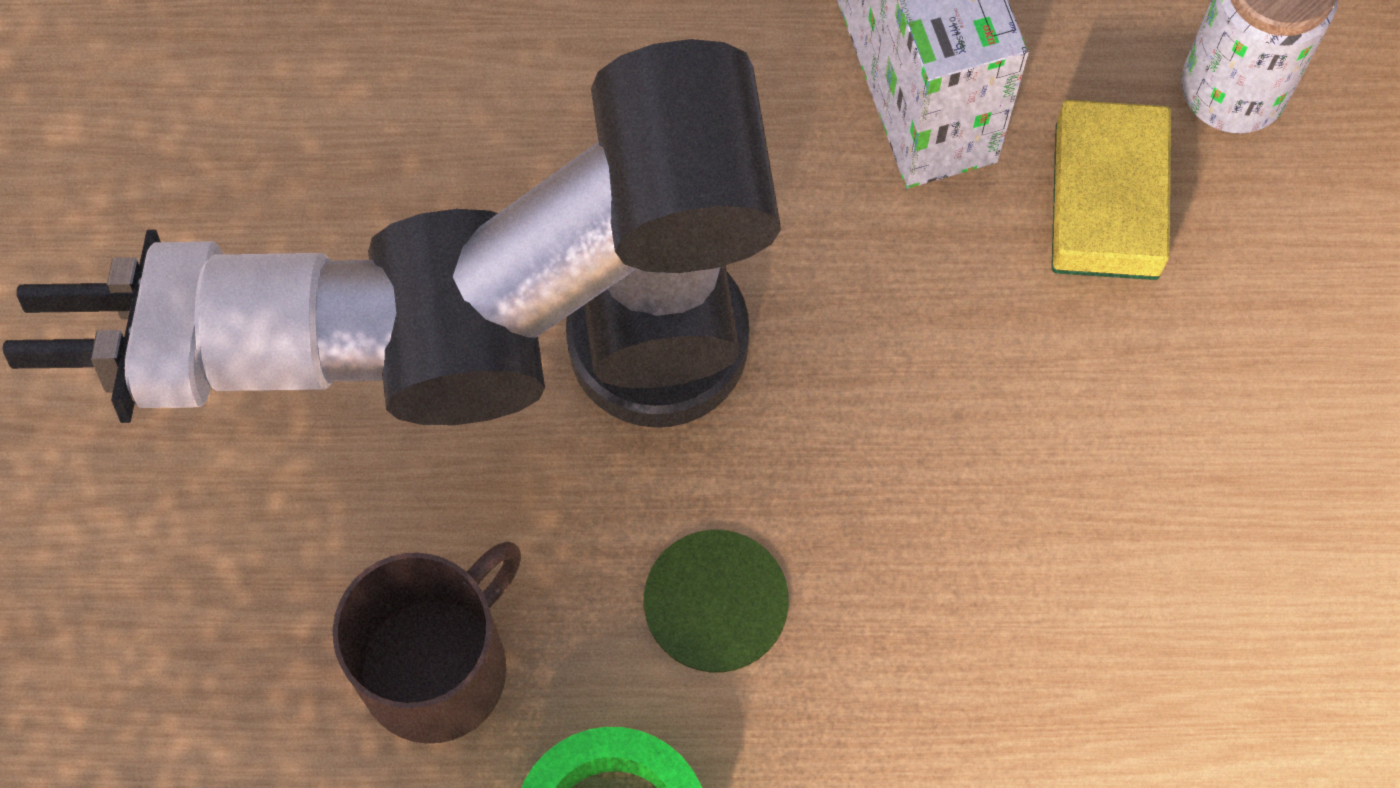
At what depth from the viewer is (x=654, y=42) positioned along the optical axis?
1587mm

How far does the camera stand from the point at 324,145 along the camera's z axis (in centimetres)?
156.4

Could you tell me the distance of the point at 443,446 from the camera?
1.50 m

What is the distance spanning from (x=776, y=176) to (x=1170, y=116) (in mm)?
252

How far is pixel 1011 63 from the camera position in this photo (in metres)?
1.42

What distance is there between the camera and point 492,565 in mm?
1380

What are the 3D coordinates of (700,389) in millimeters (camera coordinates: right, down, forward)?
(0, -3, 1474)

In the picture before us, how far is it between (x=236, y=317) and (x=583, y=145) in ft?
1.12

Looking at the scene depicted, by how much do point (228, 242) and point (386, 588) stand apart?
0.905ft

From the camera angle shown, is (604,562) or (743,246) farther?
(604,562)

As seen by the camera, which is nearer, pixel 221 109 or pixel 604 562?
pixel 604 562

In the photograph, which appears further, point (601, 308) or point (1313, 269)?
point (1313, 269)

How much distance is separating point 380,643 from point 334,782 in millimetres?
86

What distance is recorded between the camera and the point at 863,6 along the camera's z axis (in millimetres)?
1519

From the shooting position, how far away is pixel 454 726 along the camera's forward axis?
140.9 cm

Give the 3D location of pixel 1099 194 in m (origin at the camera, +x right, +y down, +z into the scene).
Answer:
(0.250, -0.125, 1.514)

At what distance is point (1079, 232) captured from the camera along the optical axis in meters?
1.50
